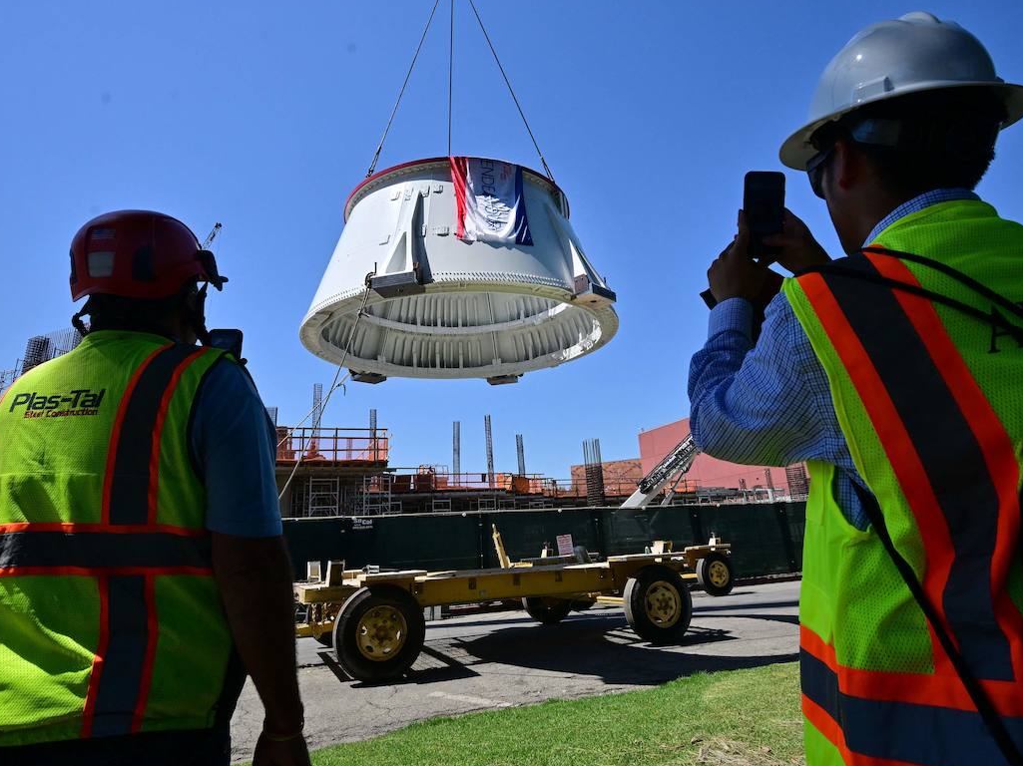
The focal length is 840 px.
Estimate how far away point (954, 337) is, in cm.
85.0
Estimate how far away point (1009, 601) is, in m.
0.780
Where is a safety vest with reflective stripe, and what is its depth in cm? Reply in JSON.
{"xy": [928, 494], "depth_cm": 82.1}
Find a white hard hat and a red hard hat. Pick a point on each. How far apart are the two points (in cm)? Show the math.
White hard hat: at (901, 74), depth ~ 104.7 cm
Red hard hat: at (137, 256), depth ~ 136.6 cm
Gap in the image plane ~ 109.2 cm
Depth gap = 136.6 - 104.7 = 31.9 cm
Total distance = sqrt(gap in the image plane**2 + depth gap**2) = sqrt(109.2**2 + 31.9**2) = 113.8 cm
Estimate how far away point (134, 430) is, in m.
1.166
